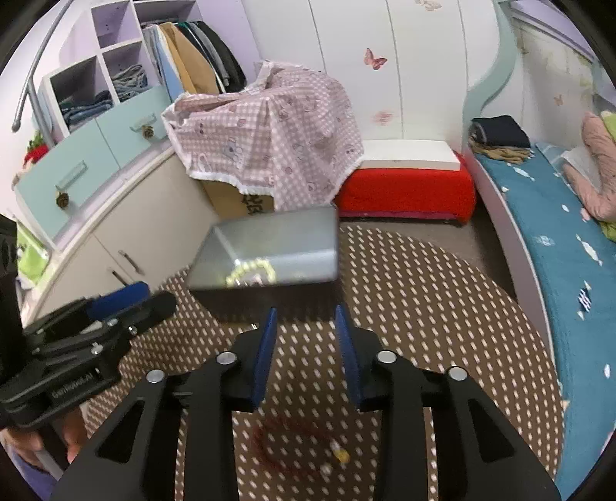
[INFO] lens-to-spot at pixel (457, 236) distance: 111.0 centimetres
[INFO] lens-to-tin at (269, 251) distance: 29.1 centimetres
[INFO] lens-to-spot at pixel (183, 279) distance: 31.4 centimetres
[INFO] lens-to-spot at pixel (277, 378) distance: 19.3 centimetres
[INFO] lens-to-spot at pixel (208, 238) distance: 24.8 centimetres
